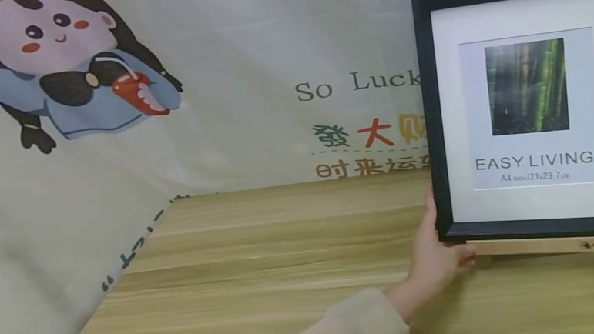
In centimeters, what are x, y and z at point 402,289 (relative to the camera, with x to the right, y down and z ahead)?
(10.3, 13.4, 39.1)

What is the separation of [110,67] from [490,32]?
53.8 cm

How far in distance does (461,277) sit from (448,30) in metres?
0.343

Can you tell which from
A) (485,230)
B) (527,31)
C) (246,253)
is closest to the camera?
(527,31)

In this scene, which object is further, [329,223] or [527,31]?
[329,223]

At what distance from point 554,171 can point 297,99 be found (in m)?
0.363

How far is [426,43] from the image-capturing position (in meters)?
0.434

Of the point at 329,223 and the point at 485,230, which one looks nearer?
the point at 485,230

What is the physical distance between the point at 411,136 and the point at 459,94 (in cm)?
18.3

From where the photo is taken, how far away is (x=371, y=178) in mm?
727

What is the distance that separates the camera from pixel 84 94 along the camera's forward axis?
63.2cm

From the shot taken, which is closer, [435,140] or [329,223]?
[435,140]

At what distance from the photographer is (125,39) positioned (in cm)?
58.9

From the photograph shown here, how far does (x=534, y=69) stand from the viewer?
1.315 feet

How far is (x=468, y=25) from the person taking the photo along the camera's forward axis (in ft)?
1.373

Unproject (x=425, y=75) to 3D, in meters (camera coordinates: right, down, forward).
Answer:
(0.148, -0.119, 0.441)

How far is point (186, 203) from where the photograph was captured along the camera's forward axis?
81.8 centimetres

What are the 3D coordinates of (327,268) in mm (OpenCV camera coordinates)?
(46, 159, 581)

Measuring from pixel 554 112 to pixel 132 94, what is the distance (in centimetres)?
60.0

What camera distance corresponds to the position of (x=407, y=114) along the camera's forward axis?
58.9 cm

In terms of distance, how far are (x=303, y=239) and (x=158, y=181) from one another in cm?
30.6

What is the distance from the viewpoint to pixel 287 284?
0.575m

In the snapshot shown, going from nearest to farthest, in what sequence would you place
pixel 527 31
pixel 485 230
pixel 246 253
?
pixel 527 31, pixel 485 230, pixel 246 253
